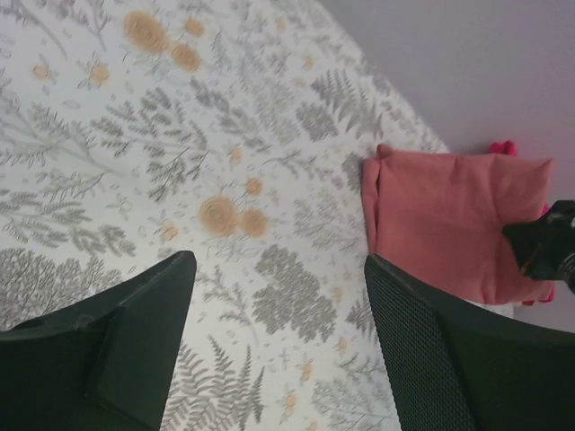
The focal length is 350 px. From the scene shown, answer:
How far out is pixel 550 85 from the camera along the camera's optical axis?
0.54 meters

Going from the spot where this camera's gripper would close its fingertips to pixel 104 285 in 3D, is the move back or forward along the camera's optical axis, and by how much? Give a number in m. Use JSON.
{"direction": "forward", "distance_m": 0.114}

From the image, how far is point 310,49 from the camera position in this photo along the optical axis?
47.0 cm

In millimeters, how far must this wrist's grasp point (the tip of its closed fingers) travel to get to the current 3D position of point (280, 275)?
227

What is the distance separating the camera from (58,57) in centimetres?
27.1

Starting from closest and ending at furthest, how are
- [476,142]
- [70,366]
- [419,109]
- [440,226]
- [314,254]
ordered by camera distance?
[70,366]
[314,254]
[440,226]
[419,109]
[476,142]

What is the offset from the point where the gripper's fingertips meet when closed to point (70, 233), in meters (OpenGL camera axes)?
(-0.152, 0.007, -0.106)

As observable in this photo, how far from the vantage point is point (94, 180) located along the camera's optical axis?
27.2 centimetres

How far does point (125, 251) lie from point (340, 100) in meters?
0.35

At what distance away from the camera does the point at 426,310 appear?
3.43 inches

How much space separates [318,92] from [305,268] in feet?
0.76

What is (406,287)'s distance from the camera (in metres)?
0.10

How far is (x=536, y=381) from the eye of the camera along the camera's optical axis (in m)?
0.05

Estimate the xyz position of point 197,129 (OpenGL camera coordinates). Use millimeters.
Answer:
(-80, 85, -338)

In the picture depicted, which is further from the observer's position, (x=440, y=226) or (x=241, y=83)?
(x=440, y=226)

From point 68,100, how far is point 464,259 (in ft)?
1.61

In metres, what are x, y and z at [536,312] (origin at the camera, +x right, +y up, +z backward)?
(0.558, -0.203, -0.758)

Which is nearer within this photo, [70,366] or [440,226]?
[70,366]

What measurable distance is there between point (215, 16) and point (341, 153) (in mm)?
223

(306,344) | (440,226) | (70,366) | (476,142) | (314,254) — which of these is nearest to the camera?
(70,366)

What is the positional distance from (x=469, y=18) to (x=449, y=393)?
57.1 centimetres

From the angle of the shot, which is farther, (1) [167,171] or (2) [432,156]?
(2) [432,156]

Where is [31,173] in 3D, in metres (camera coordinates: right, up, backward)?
(-0.176, 0.032, -0.246)

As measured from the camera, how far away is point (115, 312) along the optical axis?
8.3 centimetres

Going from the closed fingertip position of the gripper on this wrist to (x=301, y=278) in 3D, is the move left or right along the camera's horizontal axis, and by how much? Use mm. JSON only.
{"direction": "right", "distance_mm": 24}

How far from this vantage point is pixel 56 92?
26.5 centimetres

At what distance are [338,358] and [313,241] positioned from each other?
13.8 cm
